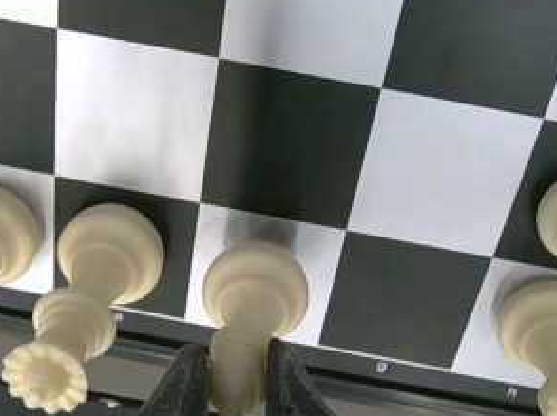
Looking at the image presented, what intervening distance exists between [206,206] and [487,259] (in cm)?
6.8

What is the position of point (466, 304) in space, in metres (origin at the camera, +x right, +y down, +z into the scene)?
(0.046, 0.024, 0.184)

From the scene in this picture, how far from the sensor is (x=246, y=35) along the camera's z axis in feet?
0.52

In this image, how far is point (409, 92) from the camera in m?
0.16

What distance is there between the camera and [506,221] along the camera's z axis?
0.569 ft

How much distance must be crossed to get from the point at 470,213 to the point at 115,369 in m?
0.12

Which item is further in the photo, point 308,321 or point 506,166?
point 308,321

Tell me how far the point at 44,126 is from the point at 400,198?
0.274 feet

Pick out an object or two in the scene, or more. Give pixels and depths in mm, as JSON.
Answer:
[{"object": "board", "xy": [299, 44], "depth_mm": 159}]

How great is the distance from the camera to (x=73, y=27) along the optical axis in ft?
0.53

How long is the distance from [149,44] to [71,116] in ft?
0.08

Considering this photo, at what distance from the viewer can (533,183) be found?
6.64 inches

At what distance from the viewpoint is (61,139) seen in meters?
0.17

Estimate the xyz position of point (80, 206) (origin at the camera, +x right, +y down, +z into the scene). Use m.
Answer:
(-0.048, 0.000, 0.181)

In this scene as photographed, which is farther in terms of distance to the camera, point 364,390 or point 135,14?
point 364,390

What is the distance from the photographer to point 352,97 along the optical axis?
0.535 feet

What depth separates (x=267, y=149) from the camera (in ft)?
0.56
